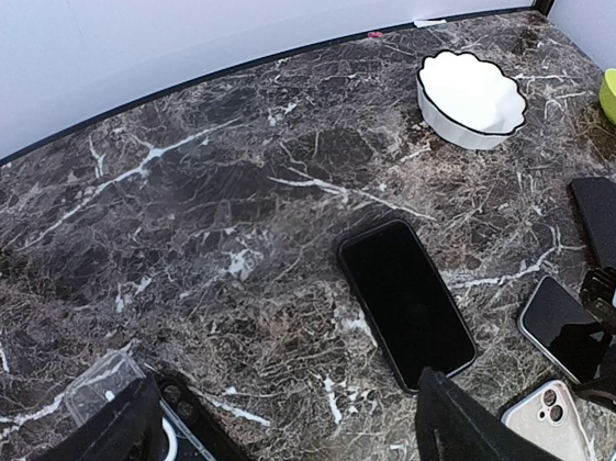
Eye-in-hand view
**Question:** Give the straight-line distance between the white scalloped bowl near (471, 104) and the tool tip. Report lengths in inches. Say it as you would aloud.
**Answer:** Seventeen inches.

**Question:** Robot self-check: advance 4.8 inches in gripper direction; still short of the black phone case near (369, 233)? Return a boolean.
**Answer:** True

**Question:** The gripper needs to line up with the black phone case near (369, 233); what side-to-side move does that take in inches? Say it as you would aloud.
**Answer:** Three inches to the right.

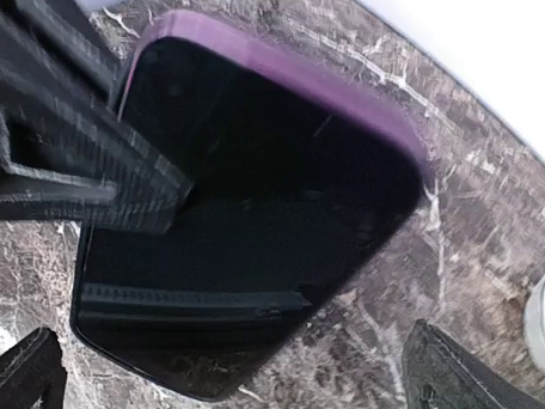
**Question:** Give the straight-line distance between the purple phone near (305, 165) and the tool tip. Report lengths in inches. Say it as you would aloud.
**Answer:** Two inches.

